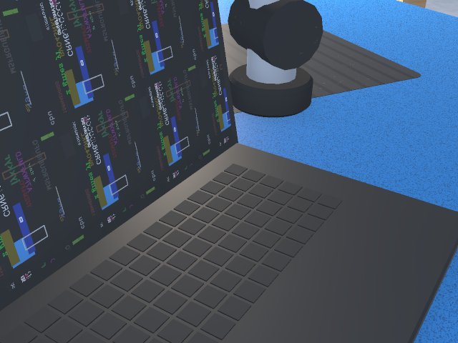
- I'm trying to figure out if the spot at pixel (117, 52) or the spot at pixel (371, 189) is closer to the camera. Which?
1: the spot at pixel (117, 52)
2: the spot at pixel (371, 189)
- 1
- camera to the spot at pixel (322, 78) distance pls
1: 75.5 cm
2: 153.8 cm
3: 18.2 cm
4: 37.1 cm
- 1
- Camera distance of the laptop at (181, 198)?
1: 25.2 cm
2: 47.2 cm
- 2
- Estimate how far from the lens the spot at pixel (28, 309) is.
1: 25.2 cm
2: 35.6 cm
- 2
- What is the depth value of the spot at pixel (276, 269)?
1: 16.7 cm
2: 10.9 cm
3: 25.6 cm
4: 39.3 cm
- 4
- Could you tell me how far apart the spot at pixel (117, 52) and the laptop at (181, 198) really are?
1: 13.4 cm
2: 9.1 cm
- 1
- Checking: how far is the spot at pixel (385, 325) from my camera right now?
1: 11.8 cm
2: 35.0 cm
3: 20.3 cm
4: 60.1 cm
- 2
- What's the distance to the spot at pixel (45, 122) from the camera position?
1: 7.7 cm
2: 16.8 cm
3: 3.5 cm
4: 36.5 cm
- 4
